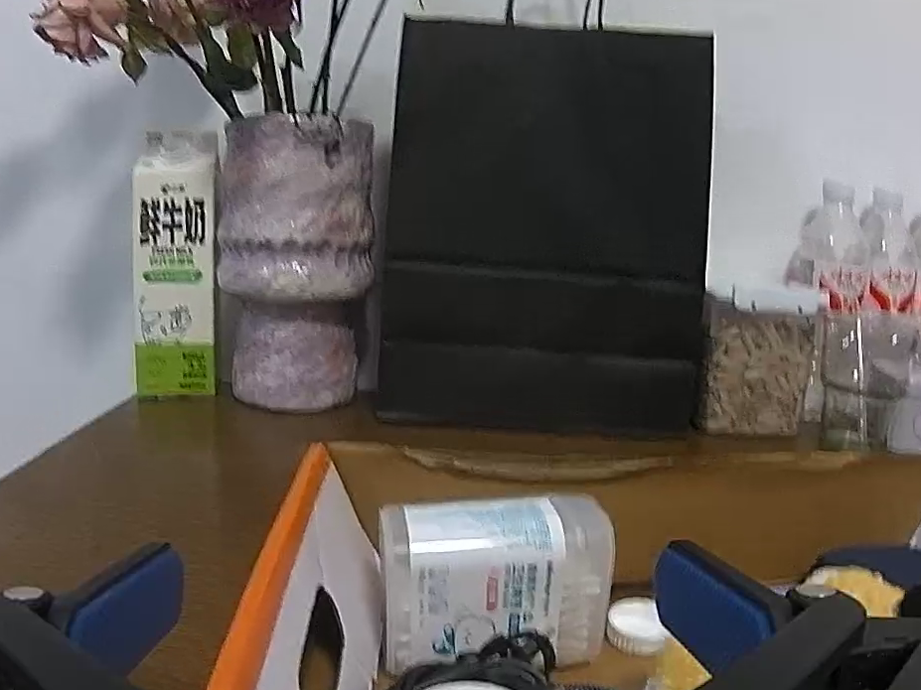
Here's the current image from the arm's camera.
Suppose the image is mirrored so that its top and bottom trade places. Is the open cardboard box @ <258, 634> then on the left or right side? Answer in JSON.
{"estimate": "left"}
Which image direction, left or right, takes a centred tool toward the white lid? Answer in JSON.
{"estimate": "right"}
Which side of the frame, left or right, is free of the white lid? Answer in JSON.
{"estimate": "left"}
